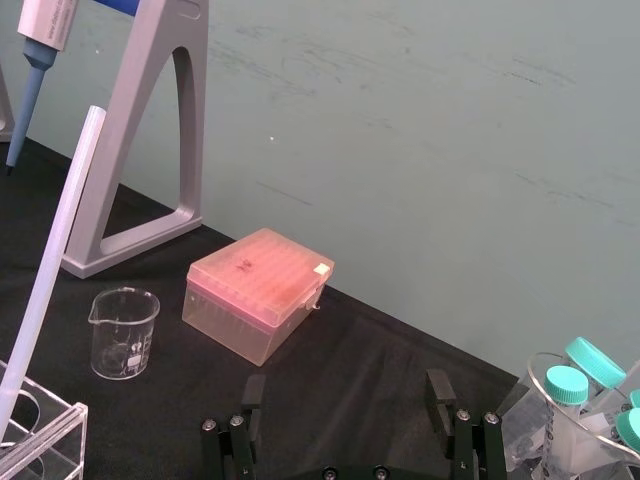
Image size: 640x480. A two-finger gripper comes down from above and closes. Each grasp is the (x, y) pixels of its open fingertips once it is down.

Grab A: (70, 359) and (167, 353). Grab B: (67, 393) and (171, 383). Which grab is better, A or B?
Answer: A

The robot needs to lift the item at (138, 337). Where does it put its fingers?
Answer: [[69, 336], [171, 338]]

